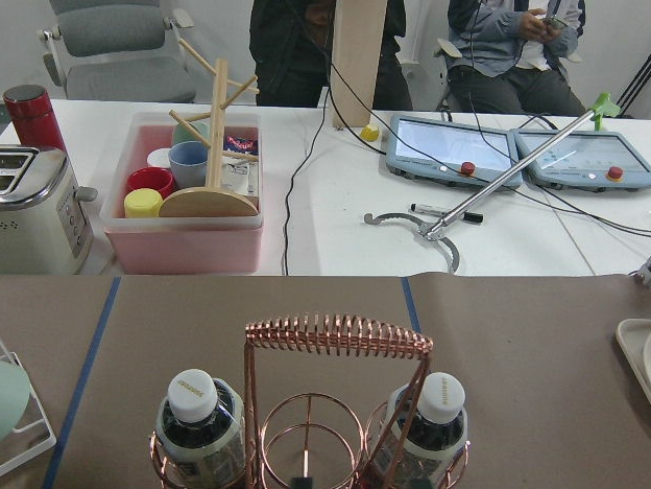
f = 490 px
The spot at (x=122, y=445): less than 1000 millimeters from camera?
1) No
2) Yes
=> 2)
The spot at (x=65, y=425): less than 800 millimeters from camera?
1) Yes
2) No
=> 1)
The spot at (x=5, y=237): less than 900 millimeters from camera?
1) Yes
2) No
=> 1)
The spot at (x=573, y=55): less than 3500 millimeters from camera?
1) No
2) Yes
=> 2)
